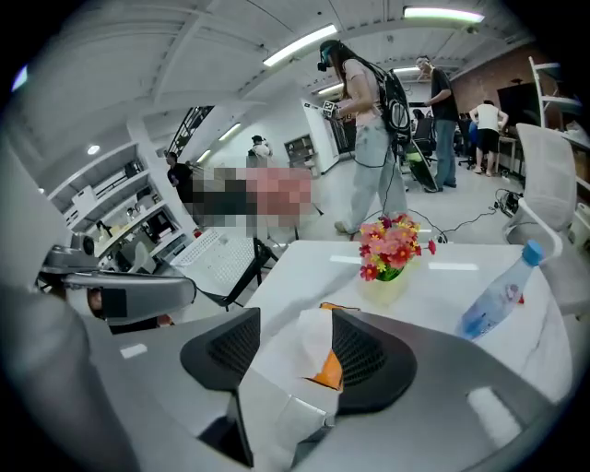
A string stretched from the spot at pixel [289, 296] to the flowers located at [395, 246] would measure 12.8 inches.
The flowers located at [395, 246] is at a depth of 8.1 inches.
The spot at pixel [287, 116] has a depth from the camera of 129.0 inches.
